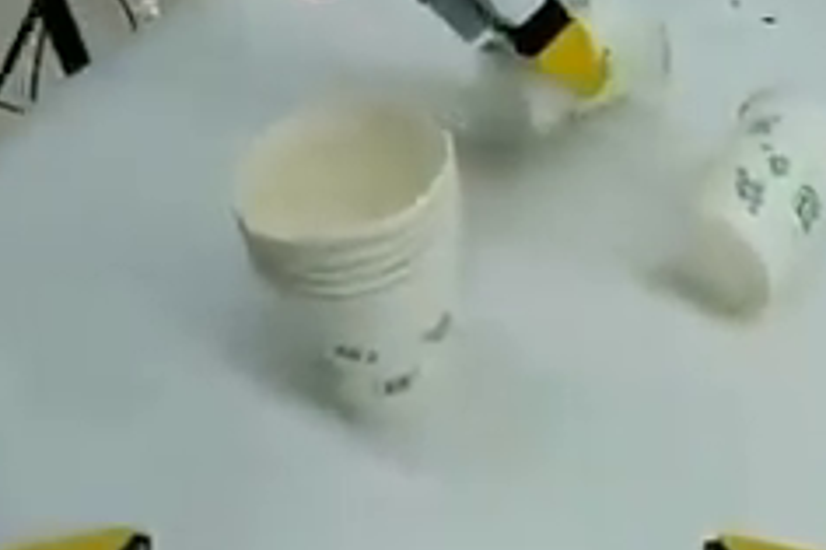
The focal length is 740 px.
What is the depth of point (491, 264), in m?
0.343
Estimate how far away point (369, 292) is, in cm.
22.3
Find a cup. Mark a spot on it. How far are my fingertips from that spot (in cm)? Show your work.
Where the fingertips would meet: pixel (480, 487), depth: about 12.8 cm
Cup: pixel (351, 197), depth: about 24.9 cm
Ahead = object depth - fingertip depth = 24.9 - 12.8 = 12.1 cm
Right of the fingertips: about -3.4 cm
Down from the fingertips: about -5.2 cm
Distance = sqrt(ahead^2 + right^2 + down^2) = sqrt(12.1^2 + (-3.4)^2 + (-5.2)^2) = 13.6 cm
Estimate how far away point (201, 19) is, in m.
0.641
